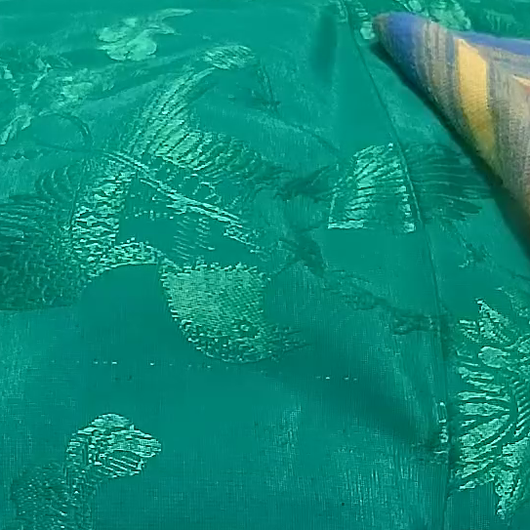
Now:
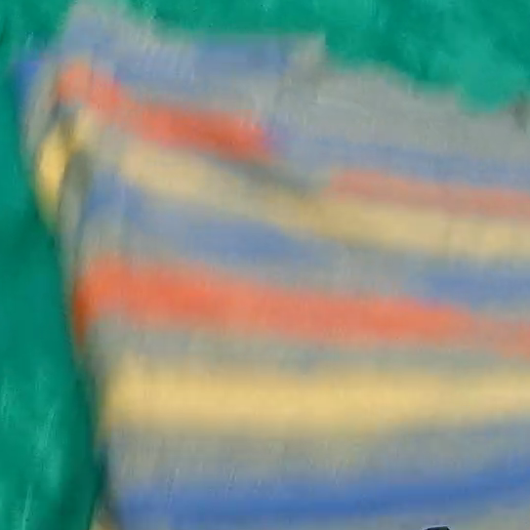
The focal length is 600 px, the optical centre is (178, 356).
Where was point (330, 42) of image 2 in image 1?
out of view
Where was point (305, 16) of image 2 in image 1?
out of view
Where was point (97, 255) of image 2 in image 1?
out of view
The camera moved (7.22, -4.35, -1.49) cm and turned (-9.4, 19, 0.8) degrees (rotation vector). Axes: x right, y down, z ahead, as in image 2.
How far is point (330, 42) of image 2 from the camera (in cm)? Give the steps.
Same point in image 1: out of view, so can't triangulate
Depth by eye ~ 28.7 cm
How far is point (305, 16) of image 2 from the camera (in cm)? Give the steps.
Same point in image 1: out of view, so can't triangulate
Depth by eye ~ 29.8 cm
